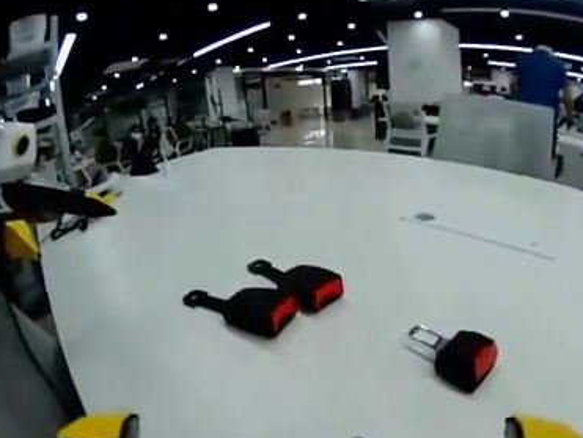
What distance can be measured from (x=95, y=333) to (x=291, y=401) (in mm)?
281

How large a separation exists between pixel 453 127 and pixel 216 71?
6.28 m

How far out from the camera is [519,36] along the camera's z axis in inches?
181.30

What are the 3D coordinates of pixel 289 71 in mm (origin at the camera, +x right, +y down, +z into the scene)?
(-60, -3043, 6306)

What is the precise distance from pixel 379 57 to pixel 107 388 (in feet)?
22.44

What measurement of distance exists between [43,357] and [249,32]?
6598mm

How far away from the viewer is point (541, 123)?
872 millimetres

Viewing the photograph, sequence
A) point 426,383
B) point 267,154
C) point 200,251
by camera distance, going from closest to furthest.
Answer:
point 426,383
point 200,251
point 267,154

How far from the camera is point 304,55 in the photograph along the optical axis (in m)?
6.35

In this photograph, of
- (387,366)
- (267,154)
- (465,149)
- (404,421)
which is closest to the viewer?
(404,421)

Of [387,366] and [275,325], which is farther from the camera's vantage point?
[275,325]

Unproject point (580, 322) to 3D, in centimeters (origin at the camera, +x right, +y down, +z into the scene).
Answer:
(33.4, 10.3, 25.9)

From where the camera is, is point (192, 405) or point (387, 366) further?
point (387, 366)

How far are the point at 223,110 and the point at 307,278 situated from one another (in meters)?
6.63

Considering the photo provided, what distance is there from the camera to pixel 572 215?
559 mm

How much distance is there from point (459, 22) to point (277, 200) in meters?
6.28

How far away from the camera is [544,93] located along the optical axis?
6.236ft

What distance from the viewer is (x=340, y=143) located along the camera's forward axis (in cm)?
546.4

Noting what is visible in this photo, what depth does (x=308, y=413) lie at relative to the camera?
0.23 m

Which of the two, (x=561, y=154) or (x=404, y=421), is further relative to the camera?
(x=561, y=154)

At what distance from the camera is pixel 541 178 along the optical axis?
882mm

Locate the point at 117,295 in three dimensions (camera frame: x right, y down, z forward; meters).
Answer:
(-0.265, 0.106, 0.440)

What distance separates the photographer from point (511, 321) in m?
0.29
